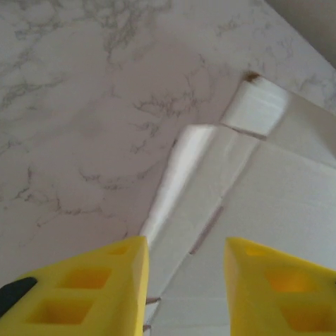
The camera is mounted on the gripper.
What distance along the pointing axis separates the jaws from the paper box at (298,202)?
Roughly 3.0 in.
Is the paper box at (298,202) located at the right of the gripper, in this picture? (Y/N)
Y.
